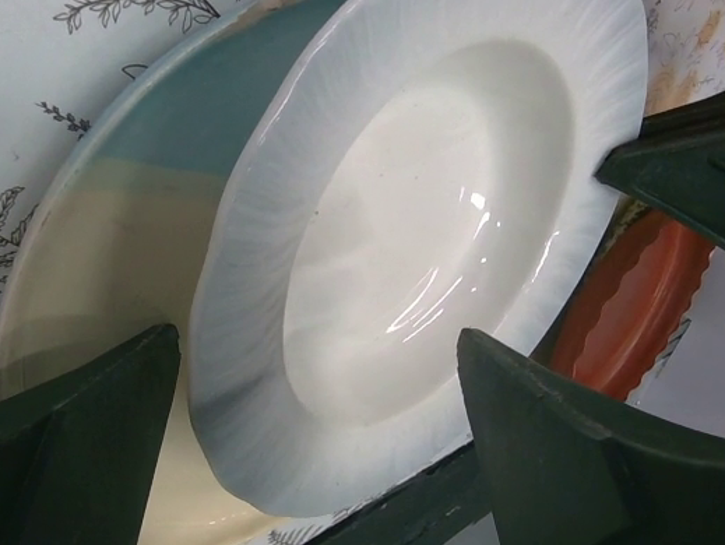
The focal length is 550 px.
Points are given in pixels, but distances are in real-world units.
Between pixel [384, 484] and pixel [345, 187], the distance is 0.11 m.
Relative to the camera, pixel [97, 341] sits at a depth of 0.13 m.
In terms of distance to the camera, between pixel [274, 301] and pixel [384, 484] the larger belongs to pixel [384, 484].
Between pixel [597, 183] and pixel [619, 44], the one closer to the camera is pixel [619, 44].
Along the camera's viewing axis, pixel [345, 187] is 0.16 m out.
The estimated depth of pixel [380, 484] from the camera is 0.19 m.
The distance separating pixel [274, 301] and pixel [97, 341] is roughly 0.05 m.
